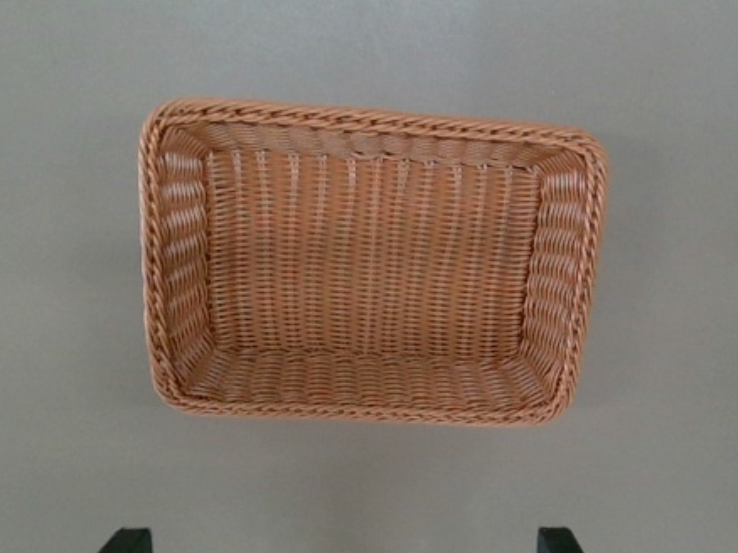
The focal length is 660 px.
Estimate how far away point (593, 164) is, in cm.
49.1
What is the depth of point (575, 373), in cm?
53.8
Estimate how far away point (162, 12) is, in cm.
49.2
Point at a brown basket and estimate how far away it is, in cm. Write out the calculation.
Pixel: (358, 263)
Edges: (143, 253), (591, 276)
Apparent size = √((591 − 143)² + (276 − 253)²) = 449 px
Real size ≈ 34.3 cm
Depth = focal length × real size ÷ apparent size = 660 × 34.3 ÷ 449 = 50.4 cm
